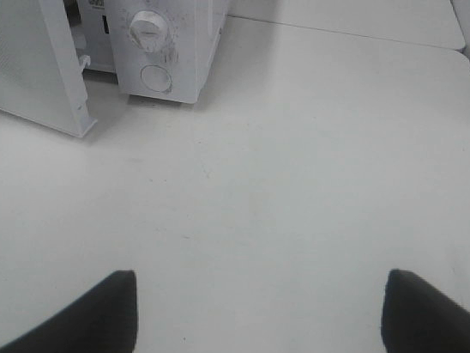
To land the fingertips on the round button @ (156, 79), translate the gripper 11.3 centimetres to the left, 1.4 centimetres up and 40.8 centimetres forward.
